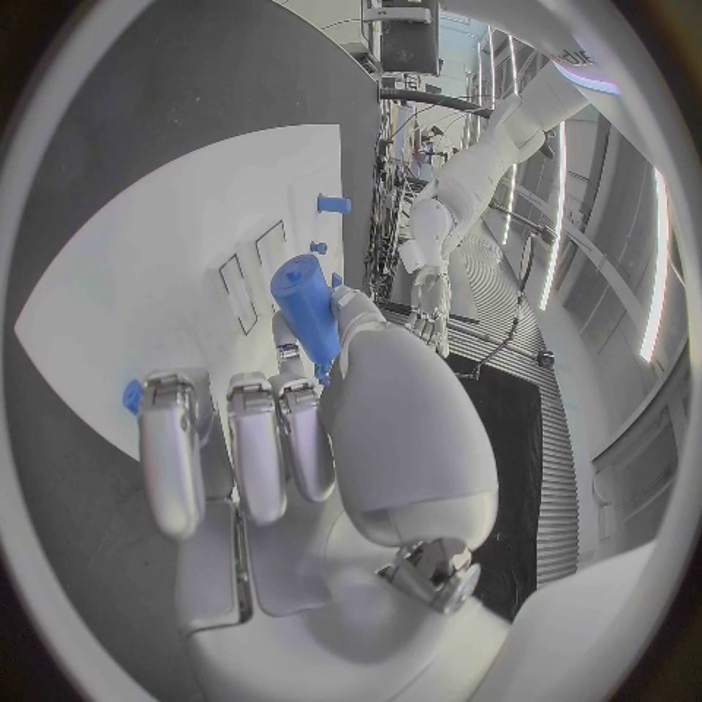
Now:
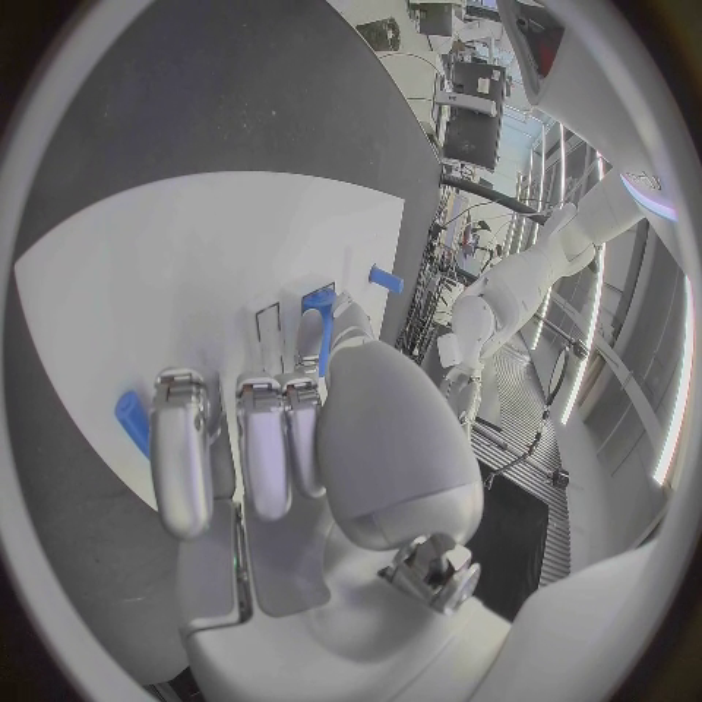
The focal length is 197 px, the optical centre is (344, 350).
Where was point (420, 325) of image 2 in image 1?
[384, 243]
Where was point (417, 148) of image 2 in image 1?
[345, 73]
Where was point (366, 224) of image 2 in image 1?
[303, 160]
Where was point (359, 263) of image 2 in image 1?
[303, 197]
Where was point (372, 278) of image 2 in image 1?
[320, 207]
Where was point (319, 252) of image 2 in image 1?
[263, 199]
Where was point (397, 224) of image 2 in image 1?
[336, 150]
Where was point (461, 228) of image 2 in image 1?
[407, 137]
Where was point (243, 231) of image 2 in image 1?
[193, 206]
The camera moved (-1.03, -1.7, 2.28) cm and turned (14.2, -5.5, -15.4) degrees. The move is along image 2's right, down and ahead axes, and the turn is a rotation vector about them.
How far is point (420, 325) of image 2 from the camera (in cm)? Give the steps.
Match in image 1: (384, 243)
Lens distortion: too large to triangulate
Depth ≈ 74.7 cm
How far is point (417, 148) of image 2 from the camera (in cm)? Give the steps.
Match in image 1: (345, 73)
Lens distortion: too large to triangulate
Depth ≈ 26.5 cm
